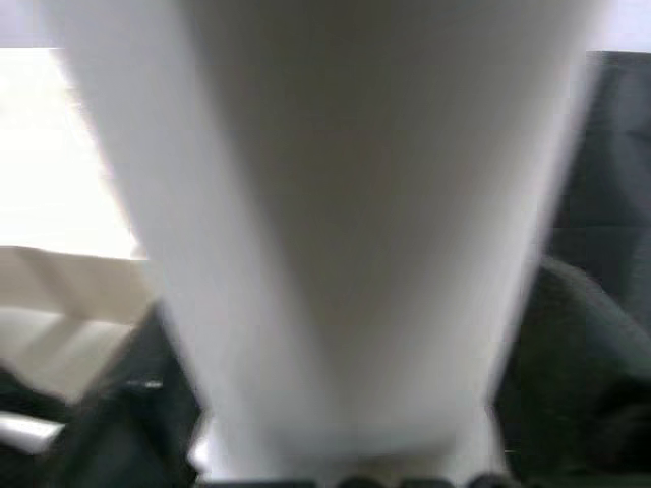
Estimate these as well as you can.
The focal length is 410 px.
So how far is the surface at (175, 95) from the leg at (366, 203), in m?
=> 0.023 metres
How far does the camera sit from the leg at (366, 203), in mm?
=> 47 millimetres
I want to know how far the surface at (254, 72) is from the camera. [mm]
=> 39 millimetres
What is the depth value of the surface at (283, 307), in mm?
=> 55 millimetres
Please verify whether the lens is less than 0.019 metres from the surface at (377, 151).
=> no
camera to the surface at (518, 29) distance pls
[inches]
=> 1.6 inches
